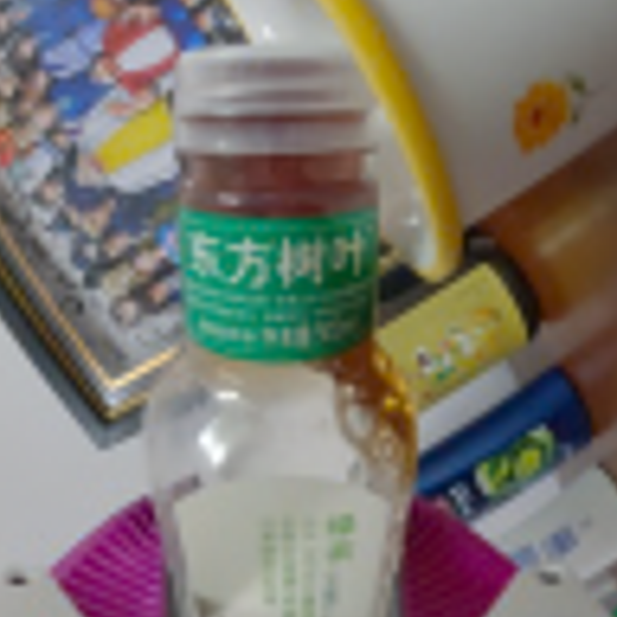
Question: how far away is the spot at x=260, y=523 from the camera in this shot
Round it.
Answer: Depth: 10 centimetres.

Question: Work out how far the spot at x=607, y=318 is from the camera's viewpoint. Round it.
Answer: About 24 centimetres from the camera.

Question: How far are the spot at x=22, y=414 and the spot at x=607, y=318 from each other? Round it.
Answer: My estimate is 51 centimetres.

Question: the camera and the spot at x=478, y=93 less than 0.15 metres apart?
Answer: yes

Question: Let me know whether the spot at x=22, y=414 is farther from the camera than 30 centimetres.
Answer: yes

